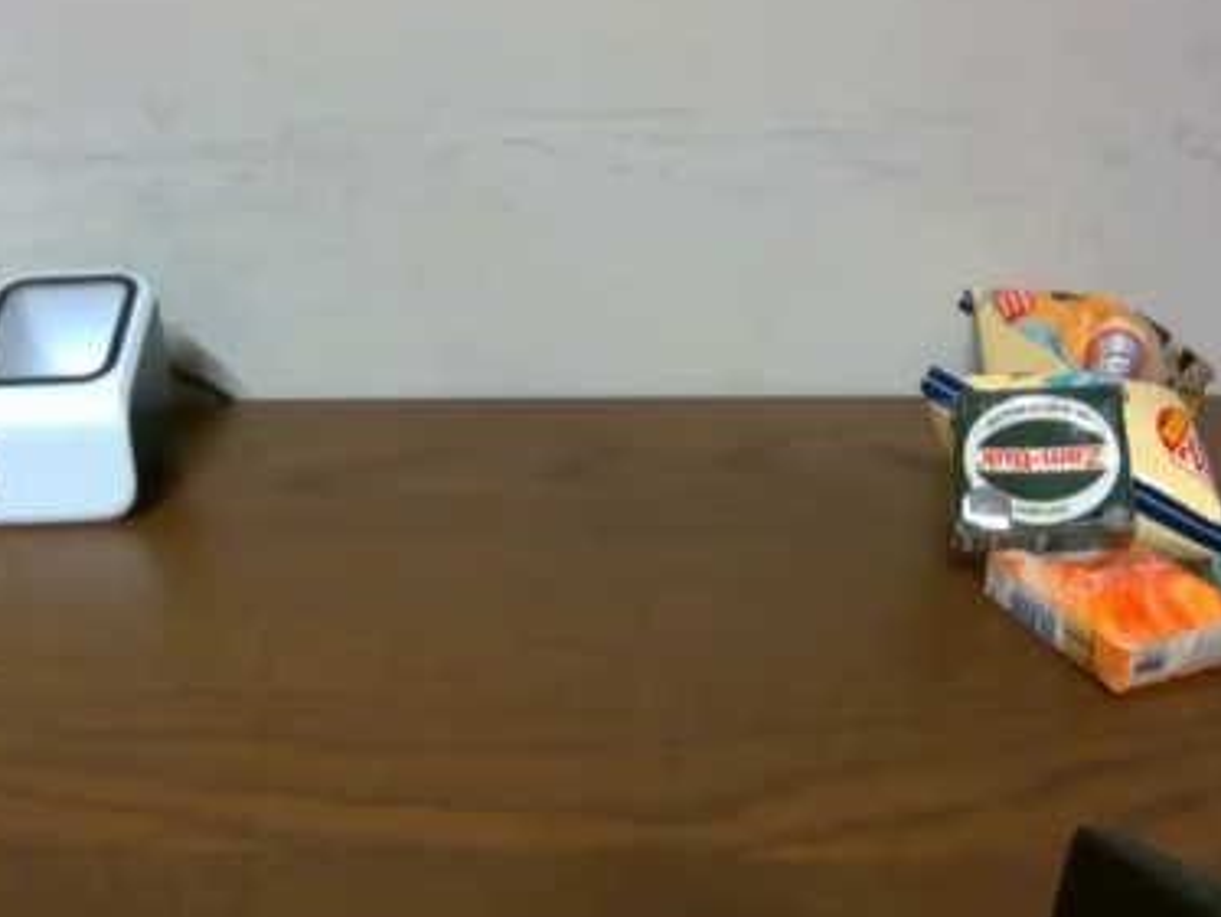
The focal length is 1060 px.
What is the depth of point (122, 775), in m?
0.359
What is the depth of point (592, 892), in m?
0.311
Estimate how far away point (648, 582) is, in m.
0.452
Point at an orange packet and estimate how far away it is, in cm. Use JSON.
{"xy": [1114, 608], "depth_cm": 37.9}
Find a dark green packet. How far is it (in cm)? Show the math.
Position in the image: (1043, 471)
Endpoints: (1044, 389), (1044, 549)
Apparent size = 549 - 389 = 160 px
Actual size ≈ 6.6 cm
Depth = focal length * actual size / apparent size = 1060 * 6.6 / 160 = 43.7 cm
